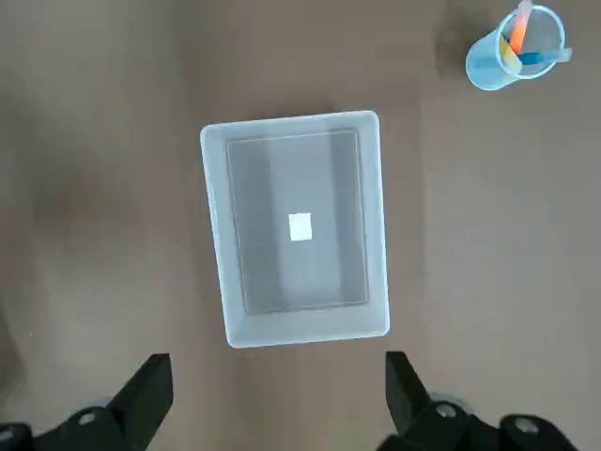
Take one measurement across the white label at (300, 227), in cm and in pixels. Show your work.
Physical size ≈ 4.4 cm
Edges: (299, 213), (301, 240)
Size in the image = √((301 − 299)² + (240 − 213)²) = 27 px
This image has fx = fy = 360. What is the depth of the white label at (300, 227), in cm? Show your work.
Distance = focal length × physical size / size in the image = 360 × 4.4 / 27 = 58.7 cm
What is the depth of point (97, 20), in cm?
55.8
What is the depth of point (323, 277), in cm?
62.3
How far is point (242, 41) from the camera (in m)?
0.56
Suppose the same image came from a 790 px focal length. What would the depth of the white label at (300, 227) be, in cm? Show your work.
Distance = focal length × physical size / size in the image = 790 × 4.4 / 27 = 128.7 cm
